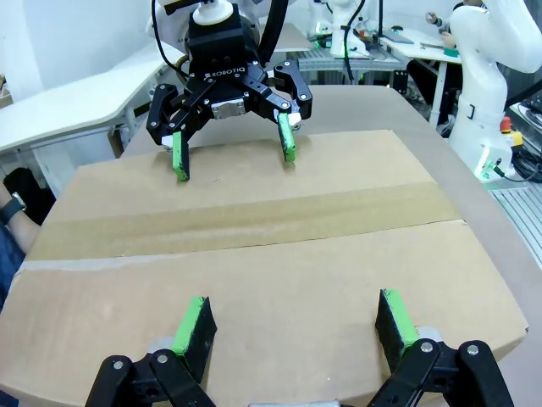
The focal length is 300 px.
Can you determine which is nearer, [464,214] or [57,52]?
[464,214]

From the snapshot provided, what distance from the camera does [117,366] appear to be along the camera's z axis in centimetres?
8.9

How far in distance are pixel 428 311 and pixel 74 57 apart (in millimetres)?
2348

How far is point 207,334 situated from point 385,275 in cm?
10.2

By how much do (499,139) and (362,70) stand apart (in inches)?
42.80

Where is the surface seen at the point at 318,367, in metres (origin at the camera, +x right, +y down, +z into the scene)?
(0.019, 0.069, 0.130)

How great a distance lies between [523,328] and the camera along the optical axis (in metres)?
0.13

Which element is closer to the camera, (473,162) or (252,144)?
(252,144)

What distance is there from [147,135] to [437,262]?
559 mm

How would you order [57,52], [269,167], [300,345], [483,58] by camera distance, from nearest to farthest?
[300,345] < [269,167] < [483,58] < [57,52]

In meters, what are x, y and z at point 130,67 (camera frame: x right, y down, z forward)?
(-0.649, -0.671, 1.140)

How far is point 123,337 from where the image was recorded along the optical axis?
14.1 centimetres

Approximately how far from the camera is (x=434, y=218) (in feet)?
0.65

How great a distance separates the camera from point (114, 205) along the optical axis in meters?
0.23

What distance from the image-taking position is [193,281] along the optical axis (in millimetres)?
169

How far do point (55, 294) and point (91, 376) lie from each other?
0.232ft

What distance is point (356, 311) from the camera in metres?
0.15

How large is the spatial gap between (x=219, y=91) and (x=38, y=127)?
0.89 meters

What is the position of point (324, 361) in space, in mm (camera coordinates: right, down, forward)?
(22, 67, 132)

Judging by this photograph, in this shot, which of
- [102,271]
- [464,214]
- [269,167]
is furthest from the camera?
[464,214]

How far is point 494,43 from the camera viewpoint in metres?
0.43

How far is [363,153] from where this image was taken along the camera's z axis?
25.9 centimetres

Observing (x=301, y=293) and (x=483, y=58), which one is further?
(x=483, y=58)
